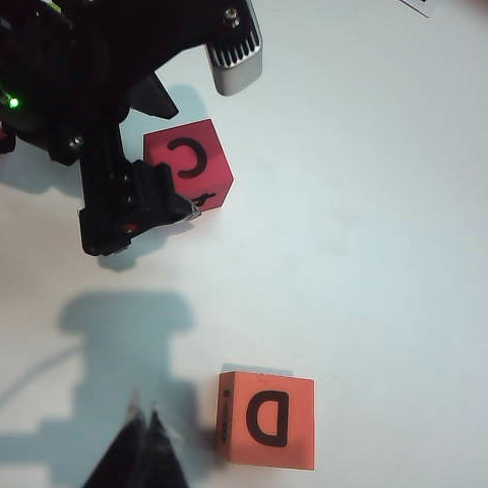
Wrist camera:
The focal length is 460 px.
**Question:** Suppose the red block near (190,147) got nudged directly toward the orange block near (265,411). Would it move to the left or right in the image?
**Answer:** Right

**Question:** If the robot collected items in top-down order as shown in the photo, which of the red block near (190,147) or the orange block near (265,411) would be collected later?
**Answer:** The orange block

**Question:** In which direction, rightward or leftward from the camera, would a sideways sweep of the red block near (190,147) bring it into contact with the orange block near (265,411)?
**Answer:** Rightward

